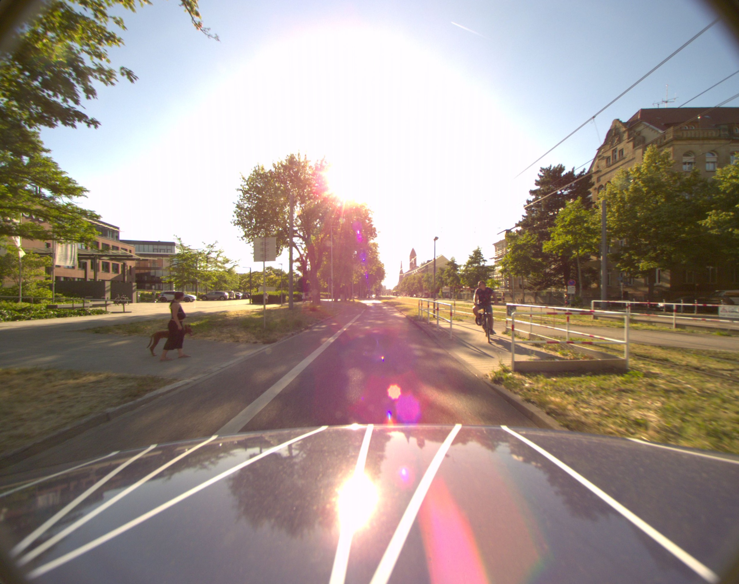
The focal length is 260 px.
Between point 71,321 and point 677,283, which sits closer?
point 71,321

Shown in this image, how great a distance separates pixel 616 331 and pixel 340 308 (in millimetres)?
22266

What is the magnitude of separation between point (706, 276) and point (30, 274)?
2454 inches

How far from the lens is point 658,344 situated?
24.1ft

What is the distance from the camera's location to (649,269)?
80.6ft

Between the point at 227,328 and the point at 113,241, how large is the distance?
66769 mm

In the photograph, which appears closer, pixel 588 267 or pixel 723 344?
pixel 723 344

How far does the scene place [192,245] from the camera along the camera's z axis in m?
41.1

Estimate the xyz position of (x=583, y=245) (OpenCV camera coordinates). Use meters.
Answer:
(19.62, -4.53, 23.98)

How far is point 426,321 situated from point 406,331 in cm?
301

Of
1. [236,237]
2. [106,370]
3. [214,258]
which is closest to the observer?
[106,370]

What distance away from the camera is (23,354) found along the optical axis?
6643 millimetres

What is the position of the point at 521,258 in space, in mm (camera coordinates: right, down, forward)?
(19515, -4673, 33537)

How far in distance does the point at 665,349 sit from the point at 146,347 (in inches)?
571

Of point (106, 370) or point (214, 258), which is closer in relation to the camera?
point (106, 370)

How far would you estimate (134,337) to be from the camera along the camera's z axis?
356 inches

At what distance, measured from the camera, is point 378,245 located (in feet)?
215

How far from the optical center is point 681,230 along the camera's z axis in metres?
20.1

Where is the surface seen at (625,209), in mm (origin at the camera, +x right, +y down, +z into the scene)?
(22942, -7694, 23371)

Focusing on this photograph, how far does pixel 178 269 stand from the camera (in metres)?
43.6

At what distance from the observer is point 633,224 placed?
2222cm

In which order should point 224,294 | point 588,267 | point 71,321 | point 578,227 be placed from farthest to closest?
point 224,294 → point 588,267 → point 578,227 → point 71,321

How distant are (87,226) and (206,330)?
10.5m
